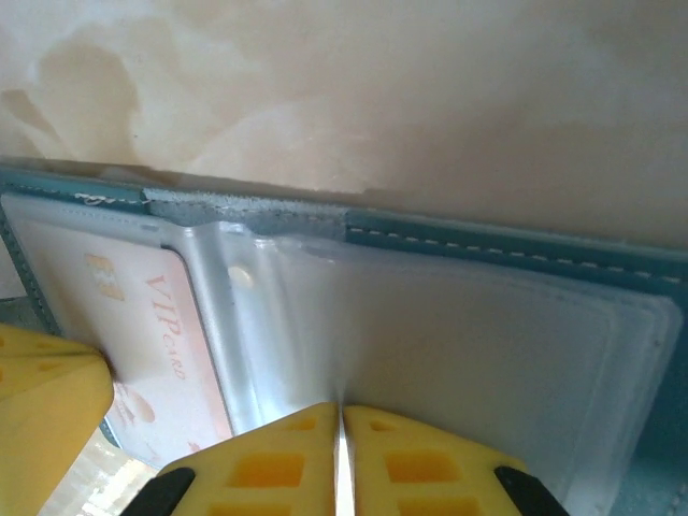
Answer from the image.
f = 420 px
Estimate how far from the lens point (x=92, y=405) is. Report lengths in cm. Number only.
11.0
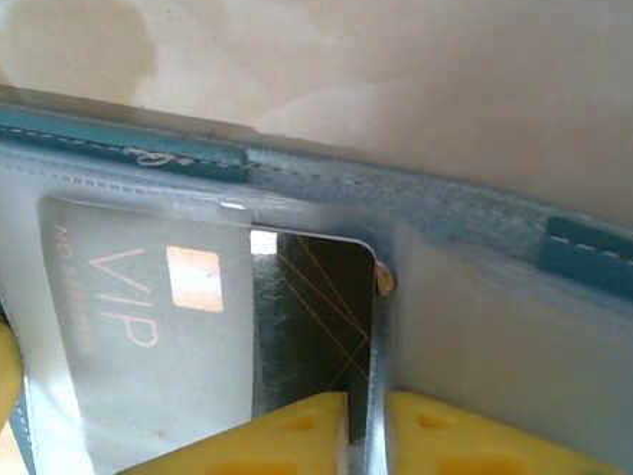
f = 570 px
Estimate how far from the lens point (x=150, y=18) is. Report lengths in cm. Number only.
7.9
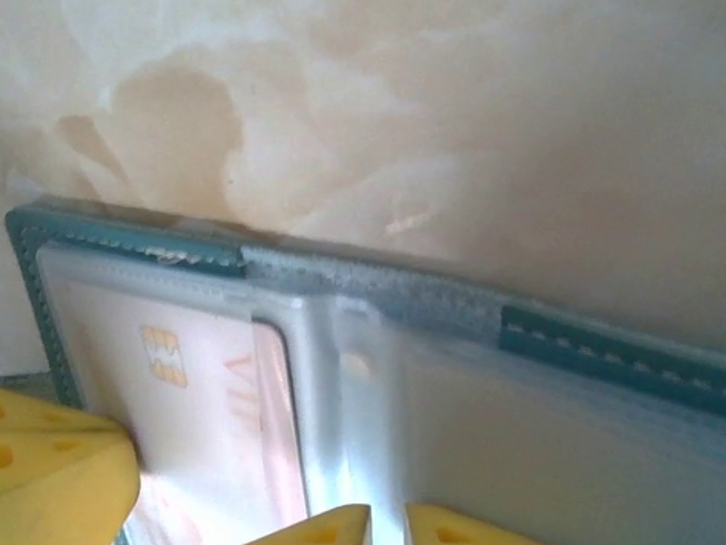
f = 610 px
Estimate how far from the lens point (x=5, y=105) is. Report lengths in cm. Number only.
11.2
